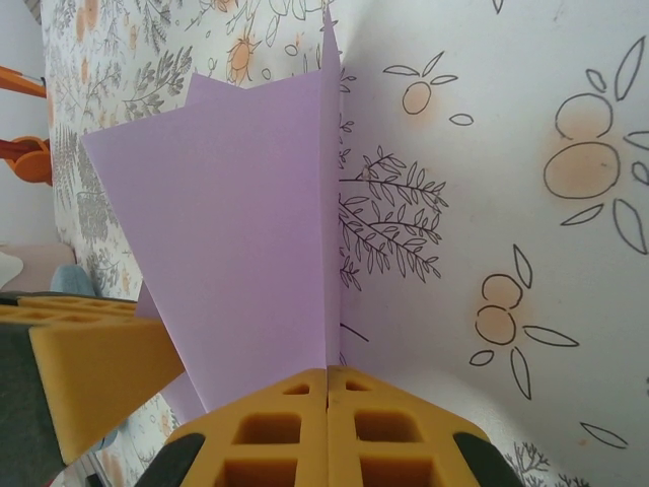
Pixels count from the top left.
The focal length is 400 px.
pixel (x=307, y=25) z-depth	5.1in
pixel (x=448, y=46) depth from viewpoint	3.7in
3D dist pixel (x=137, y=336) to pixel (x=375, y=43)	4.2in
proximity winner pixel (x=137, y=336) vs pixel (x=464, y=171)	pixel (x=464, y=171)
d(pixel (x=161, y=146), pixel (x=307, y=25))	2.6in
